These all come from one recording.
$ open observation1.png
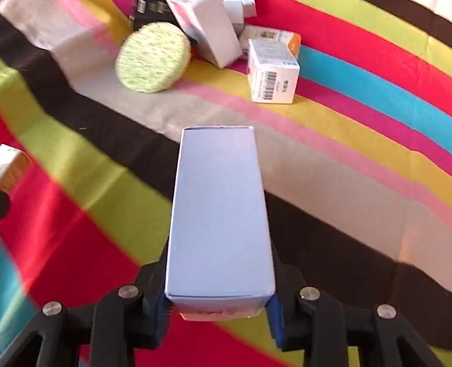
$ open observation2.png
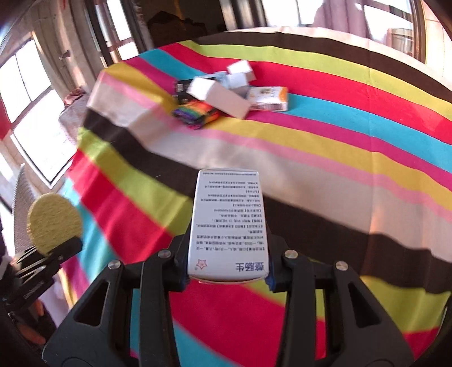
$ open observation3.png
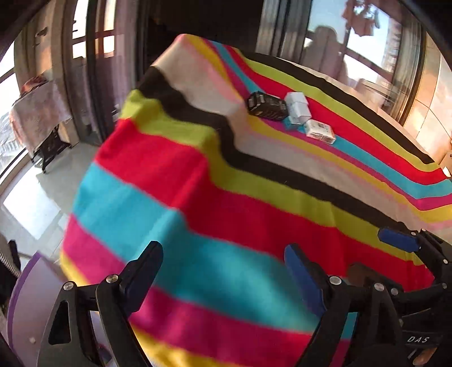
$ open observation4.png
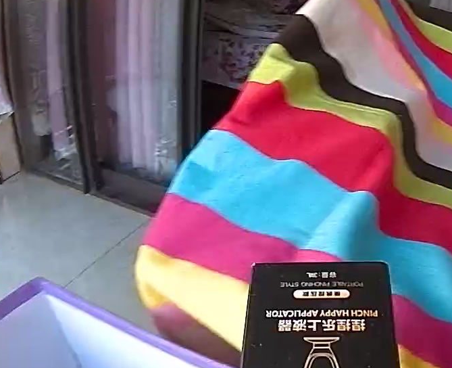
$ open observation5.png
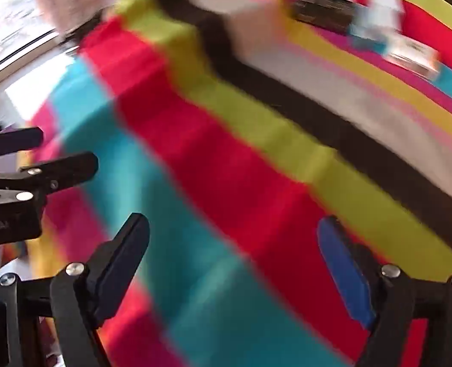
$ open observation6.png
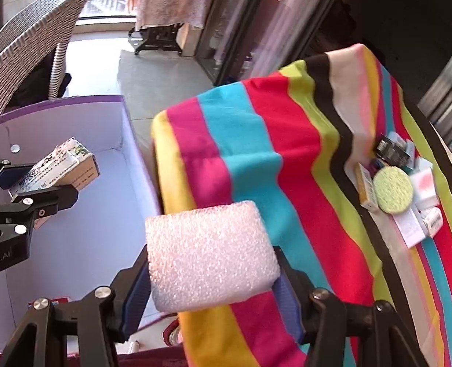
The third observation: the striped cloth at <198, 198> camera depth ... 0.178 m.
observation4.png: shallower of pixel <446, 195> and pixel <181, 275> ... Pixel <181, 275>.
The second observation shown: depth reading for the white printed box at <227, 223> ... 0.086 m.
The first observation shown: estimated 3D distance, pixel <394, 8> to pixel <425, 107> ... 0.151 m.
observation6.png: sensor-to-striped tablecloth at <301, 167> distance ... 0.259 m.
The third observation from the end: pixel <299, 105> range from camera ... 0.341 m.
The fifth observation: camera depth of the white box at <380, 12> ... 0.261 m.
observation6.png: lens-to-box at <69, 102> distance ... 0.261 m.
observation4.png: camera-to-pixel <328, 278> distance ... 0.117 m.
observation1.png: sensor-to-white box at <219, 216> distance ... 0.099 m.
